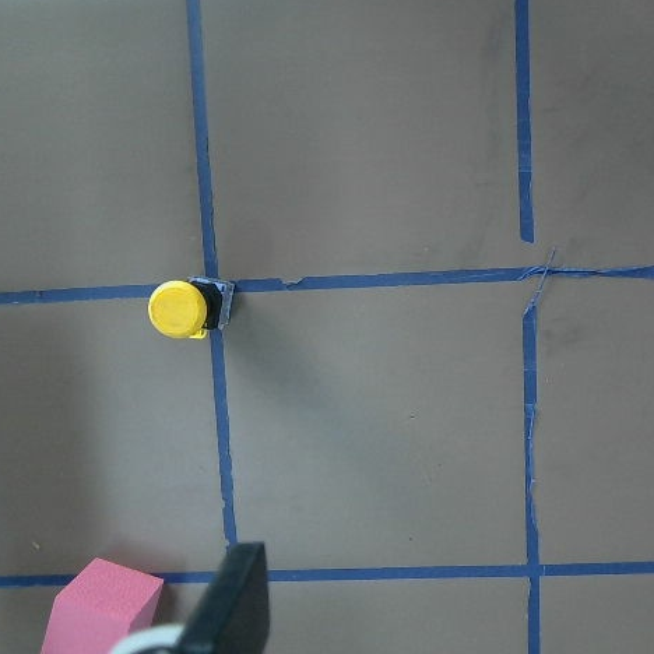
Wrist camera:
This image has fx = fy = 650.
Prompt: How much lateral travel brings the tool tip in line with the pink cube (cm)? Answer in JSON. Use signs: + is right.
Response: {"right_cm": -24}

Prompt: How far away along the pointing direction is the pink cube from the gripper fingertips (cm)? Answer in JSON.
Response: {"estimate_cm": 31}

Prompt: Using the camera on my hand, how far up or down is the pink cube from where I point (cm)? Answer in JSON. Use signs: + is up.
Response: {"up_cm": -19}

